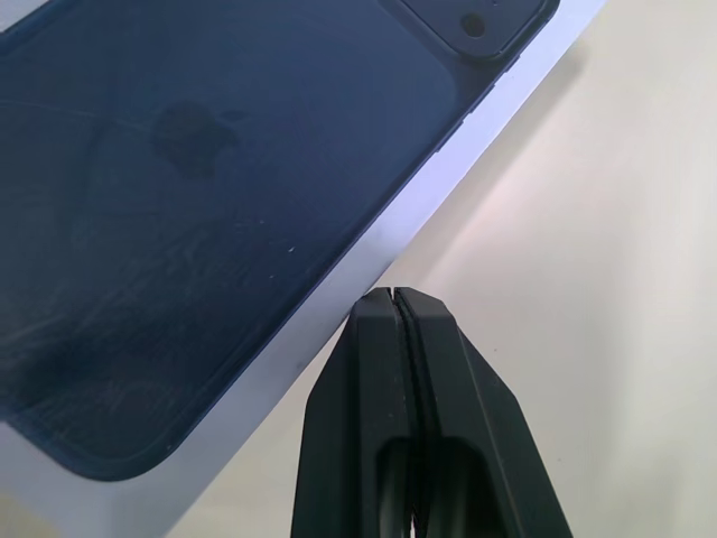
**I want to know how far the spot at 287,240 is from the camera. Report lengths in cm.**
9.3 cm

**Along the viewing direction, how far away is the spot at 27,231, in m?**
0.086 m

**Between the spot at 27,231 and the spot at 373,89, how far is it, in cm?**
8.0 cm

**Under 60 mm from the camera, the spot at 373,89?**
nope

